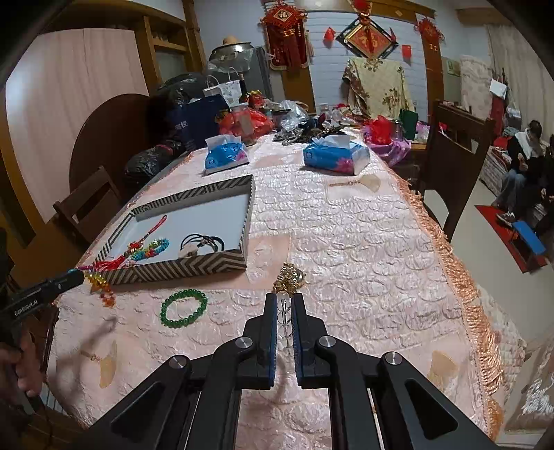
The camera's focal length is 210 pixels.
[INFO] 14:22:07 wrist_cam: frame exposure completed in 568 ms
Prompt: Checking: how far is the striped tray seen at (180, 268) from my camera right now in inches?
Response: 11 in.

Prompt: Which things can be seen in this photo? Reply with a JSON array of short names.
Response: ["table", "tablecloth", "tray", "bracelets", "tissue packs", "chairs", "plastic bags", "red hanging decorations", "gripper"]

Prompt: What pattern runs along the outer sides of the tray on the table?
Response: Dark and light stripes

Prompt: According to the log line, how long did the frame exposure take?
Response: 568 ms

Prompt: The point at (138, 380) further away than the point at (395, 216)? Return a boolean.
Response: False

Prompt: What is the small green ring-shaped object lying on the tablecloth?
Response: It is a green beaded bracelet.

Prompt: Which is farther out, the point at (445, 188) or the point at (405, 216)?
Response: The point at (445, 188).

